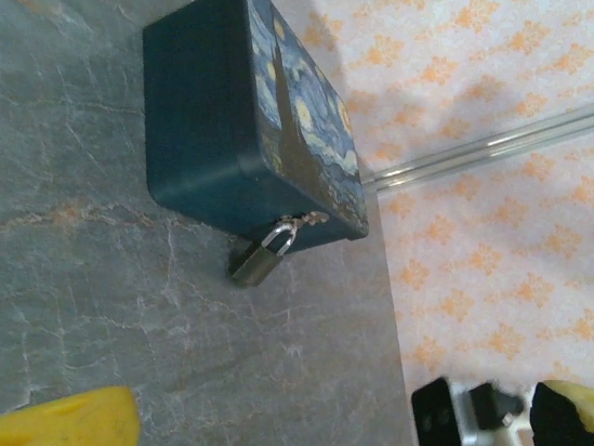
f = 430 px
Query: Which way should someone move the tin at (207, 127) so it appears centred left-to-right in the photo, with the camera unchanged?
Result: right
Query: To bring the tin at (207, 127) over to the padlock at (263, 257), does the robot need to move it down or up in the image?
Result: down
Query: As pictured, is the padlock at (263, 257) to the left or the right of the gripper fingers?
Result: left
